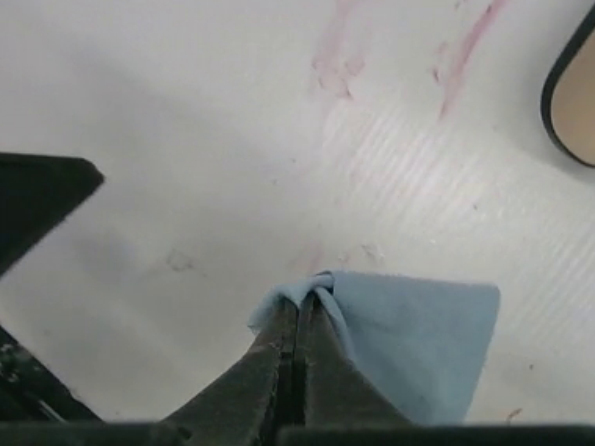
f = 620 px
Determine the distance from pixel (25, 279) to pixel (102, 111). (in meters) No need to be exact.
0.11 m

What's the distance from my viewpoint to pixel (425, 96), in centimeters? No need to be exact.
32 cm

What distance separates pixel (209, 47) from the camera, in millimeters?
365 mm

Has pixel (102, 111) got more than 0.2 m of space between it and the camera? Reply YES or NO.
YES

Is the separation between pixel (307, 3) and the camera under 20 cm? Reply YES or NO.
NO

